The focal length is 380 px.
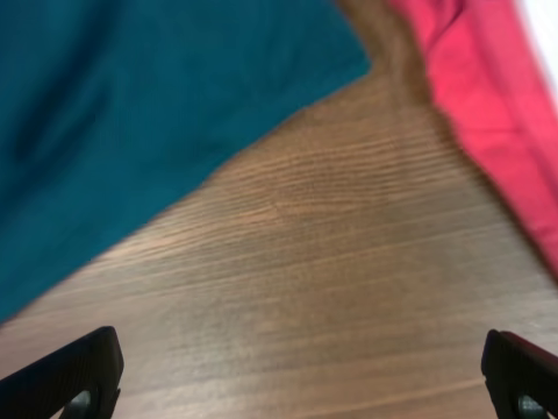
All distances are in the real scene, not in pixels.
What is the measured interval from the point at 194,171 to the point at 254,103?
5.0 cm

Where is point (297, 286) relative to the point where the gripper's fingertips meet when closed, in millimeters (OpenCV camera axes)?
(3, 10, 126)

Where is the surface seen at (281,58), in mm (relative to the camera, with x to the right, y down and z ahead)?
(2, -79, 199)

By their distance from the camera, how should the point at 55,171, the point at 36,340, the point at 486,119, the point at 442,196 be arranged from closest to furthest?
the point at 486,119, the point at 442,196, the point at 55,171, the point at 36,340

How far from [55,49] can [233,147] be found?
109 millimetres

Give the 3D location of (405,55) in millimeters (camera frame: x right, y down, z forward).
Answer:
(66, -81, 193)

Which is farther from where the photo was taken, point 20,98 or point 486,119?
point 20,98

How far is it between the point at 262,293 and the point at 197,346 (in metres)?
0.053

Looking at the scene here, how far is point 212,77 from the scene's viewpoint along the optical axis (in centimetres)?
20.5

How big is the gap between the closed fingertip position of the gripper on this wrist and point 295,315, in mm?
132

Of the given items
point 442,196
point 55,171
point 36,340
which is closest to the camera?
point 442,196

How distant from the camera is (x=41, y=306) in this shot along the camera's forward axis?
9.48 inches

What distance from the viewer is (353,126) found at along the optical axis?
202 millimetres

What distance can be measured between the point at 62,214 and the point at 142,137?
0.067 meters

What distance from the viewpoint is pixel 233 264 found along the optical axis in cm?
22.2

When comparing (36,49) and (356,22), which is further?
(36,49)

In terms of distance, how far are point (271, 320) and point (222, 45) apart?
0.156 metres

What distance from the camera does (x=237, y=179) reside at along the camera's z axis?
8.42 inches

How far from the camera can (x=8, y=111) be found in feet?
0.728

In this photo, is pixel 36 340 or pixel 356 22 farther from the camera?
pixel 36 340

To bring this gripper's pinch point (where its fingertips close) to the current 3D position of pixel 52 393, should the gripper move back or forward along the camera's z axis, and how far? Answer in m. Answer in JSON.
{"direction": "back", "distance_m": 0.021}

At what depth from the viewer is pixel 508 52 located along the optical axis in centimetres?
16.6

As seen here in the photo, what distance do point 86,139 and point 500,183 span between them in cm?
22.5

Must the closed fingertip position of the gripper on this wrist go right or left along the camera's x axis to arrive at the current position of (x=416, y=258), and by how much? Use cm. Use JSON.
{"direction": "right", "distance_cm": 7.1}

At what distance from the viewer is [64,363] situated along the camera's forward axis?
76mm

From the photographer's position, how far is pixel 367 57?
7.67 inches

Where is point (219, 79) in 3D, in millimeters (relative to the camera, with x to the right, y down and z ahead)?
(-32, -69, 204)
